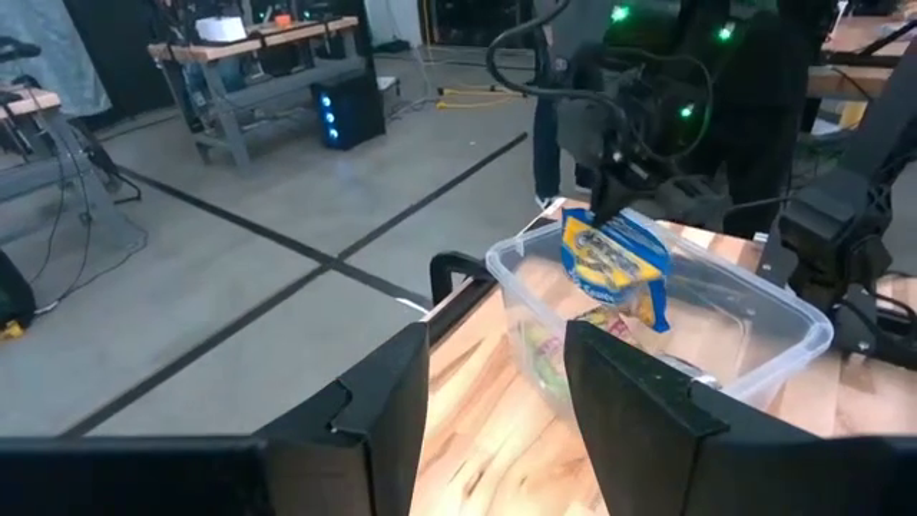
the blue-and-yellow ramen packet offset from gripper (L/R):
0.136 metres to the right
